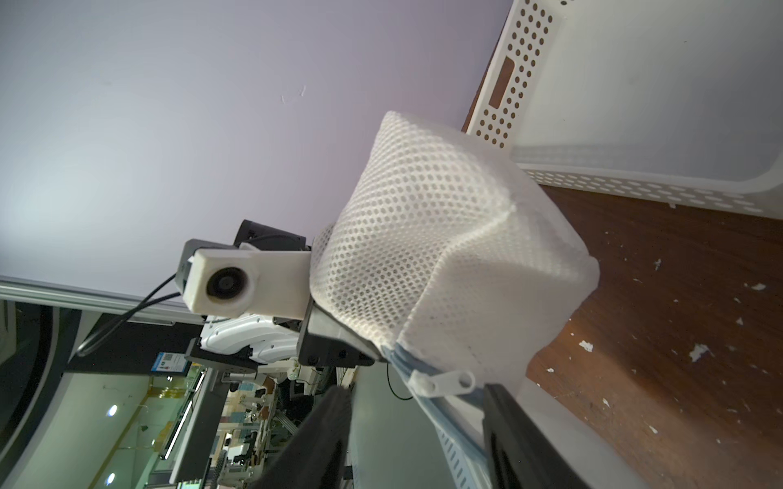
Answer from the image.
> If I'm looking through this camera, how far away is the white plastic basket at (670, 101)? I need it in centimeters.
Approximately 25.6 cm
